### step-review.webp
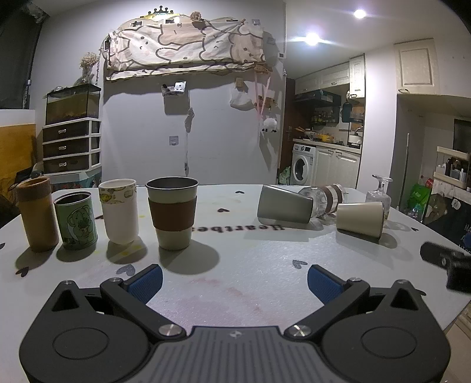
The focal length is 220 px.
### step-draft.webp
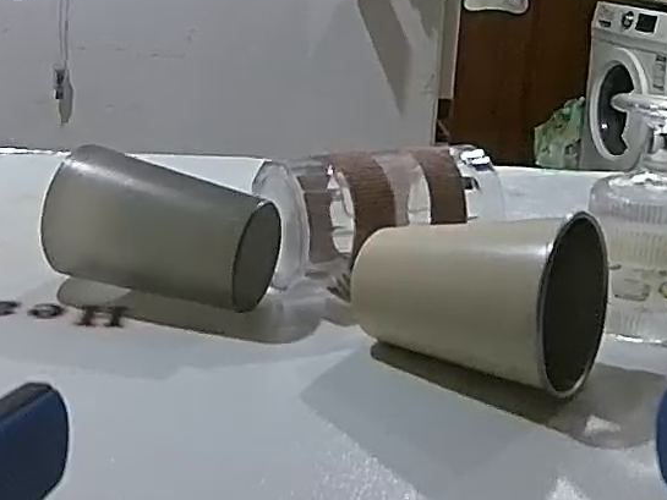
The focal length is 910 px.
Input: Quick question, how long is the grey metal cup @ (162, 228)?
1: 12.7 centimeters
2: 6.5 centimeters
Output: 1
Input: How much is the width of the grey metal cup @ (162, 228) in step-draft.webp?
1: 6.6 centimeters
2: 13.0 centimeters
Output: 1
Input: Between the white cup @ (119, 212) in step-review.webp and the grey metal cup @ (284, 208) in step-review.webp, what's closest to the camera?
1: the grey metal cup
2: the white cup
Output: 2
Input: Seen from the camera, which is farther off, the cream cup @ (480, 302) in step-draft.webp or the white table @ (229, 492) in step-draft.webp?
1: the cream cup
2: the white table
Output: 1
